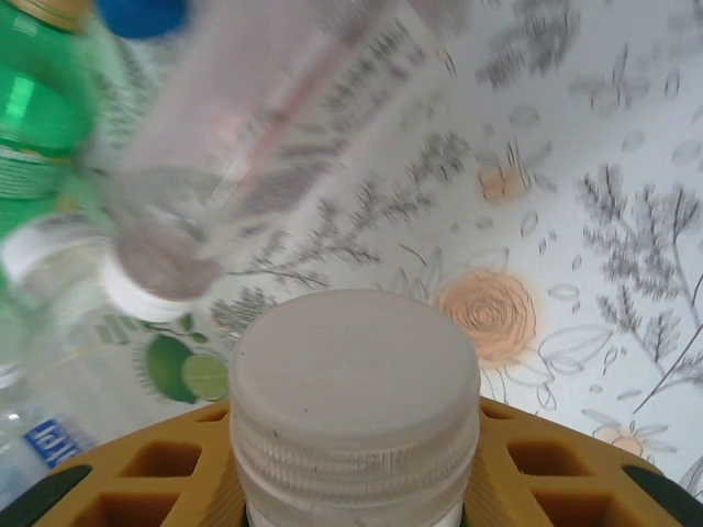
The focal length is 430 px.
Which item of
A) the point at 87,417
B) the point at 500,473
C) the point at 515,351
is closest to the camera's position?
the point at 500,473

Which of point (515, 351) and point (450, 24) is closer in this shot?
point (450, 24)

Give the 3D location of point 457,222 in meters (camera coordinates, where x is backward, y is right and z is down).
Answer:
(-0.162, 0.039, -0.015)

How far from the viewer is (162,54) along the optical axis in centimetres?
18.7

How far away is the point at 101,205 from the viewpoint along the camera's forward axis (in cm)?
22.2

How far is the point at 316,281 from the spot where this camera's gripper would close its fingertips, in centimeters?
10.0

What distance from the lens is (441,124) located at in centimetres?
15.5

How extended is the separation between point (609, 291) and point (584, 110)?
6.2cm

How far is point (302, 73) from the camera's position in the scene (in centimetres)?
16.8

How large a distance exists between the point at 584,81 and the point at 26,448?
0.975 feet

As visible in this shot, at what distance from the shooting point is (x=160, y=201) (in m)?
0.21

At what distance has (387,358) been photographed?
67 mm

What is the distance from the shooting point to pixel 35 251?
176 mm

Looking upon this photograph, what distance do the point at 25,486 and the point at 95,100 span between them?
195 mm

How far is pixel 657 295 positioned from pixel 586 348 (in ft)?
0.10

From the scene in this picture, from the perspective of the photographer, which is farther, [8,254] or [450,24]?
[8,254]

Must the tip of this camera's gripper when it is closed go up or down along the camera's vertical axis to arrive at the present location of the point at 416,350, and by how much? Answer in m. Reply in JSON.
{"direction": "up", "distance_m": 0.020}

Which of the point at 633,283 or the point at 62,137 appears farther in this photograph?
the point at 62,137

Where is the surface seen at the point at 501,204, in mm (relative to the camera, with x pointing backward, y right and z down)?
(-155, 53, -21)

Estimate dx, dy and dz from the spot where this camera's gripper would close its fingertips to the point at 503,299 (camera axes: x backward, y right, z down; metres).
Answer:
(-0.069, 0.056, -0.020)

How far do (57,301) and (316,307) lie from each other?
0.557 ft

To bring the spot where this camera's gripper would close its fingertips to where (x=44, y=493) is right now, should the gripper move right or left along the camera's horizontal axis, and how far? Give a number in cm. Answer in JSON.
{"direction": "left", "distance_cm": 4.2}

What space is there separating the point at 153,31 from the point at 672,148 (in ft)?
0.59

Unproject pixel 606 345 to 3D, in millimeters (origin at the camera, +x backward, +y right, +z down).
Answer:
(-154, 91, 30)

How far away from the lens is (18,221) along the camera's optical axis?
19.9 cm

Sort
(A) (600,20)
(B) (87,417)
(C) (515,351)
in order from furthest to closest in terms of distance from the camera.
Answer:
(B) (87,417) > (C) (515,351) > (A) (600,20)

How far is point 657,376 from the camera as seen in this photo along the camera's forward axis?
15.1cm
